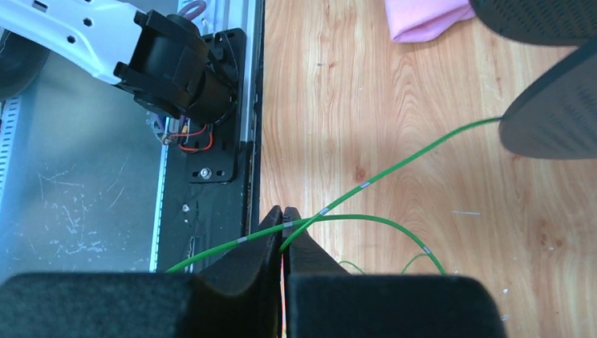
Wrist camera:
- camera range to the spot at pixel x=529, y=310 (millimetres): 281
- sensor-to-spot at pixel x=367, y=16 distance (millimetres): 388
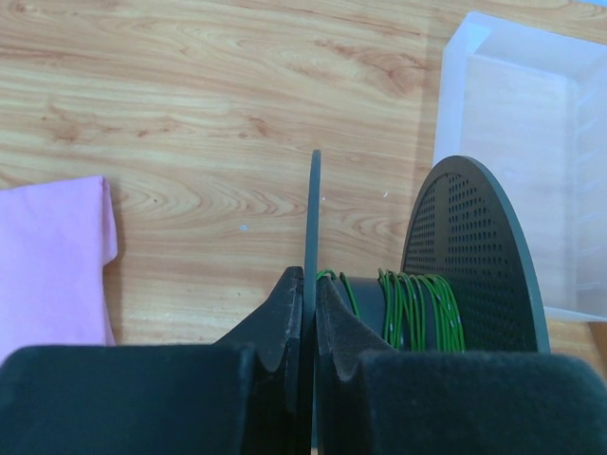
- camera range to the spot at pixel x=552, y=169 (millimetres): 447
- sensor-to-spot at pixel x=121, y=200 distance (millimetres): 383
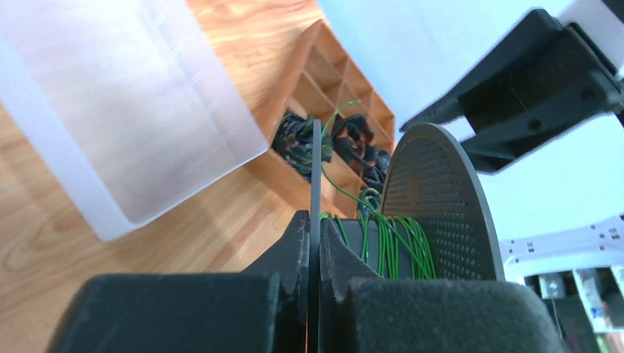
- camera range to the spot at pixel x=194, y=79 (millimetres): 364
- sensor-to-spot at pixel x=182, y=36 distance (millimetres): 346
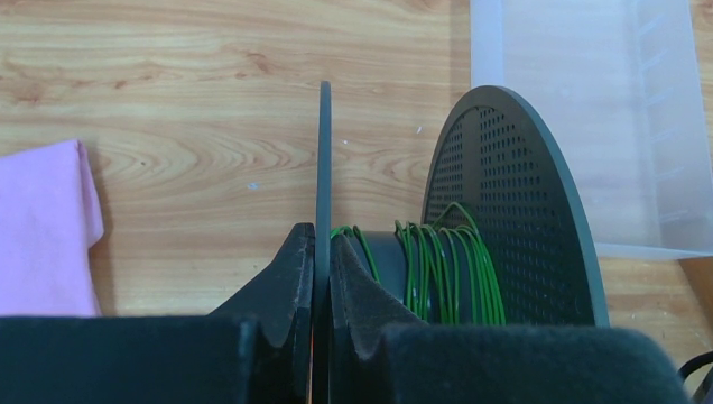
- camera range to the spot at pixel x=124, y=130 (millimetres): 366
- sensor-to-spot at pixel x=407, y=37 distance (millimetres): 428
